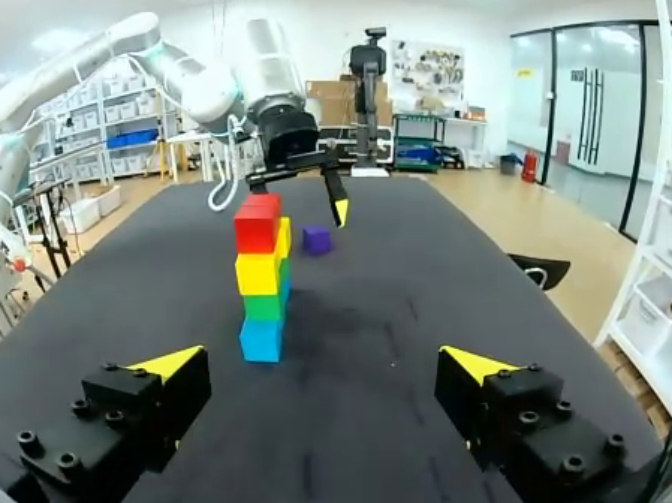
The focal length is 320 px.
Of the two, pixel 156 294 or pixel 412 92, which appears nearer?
pixel 156 294

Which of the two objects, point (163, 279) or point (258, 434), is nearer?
point (258, 434)

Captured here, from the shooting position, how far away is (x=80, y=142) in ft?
11.781

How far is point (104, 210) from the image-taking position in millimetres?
2562

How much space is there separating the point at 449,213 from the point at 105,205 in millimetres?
3284

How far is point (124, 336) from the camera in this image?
0.876 ft

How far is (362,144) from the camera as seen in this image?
2713mm

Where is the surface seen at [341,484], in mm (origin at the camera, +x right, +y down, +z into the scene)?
(4, 148, 161)

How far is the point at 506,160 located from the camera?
420.3cm

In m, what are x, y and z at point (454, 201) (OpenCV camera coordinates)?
(1.172, -0.491, 2.961)

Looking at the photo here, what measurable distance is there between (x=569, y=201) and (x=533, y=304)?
158.16 inches

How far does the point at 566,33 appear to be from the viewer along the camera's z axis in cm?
262.6

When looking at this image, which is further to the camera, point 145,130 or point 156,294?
point 145,130

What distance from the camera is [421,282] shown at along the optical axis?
0.371 m

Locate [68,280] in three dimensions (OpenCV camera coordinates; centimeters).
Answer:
(-39.3, 4.7, 34.0)

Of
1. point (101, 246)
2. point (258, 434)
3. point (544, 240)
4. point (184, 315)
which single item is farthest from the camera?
point (544, 240)

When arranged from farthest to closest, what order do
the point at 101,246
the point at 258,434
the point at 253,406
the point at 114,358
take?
the point at 101,246 > the point at 114,358 > the point at 253,406 > the point at 258,434

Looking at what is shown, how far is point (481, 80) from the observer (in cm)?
406.0

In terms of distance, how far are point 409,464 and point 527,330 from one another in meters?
0.200

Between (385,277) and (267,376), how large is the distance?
0.635 ft

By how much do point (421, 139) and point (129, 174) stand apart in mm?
4313

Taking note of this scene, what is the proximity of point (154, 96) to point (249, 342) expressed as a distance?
15.232ft

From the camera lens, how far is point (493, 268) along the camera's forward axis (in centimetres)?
39.7
